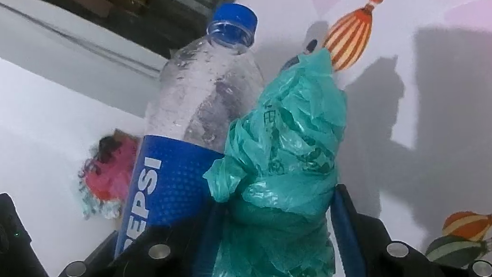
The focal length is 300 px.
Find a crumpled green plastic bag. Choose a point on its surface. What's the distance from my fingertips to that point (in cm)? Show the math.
Where the fingertips would meet: pixel (282, 208), depth ≈ 12.9 cm
Crumpled green plastic bag: pixel (278, 182), depth ≈ 11.0 cm
Forward = object depth - fingertip depth = 11.0 - 12.9 = -1.9 cm
Right of the fingertips ≈ -0.2 cm
Down from the fingertips ≈ -1.5 cm
Distance = sqrt(forward^2 + right^2 + down^2) = sqrt((-1.9)^2 + (-0.2)^2 + (-1.5)^2) = 2.4 cm
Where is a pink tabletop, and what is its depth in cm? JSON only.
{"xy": [440, 106], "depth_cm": 16.2}
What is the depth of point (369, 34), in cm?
22.9
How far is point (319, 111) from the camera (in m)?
0.114
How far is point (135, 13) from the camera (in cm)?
221.0
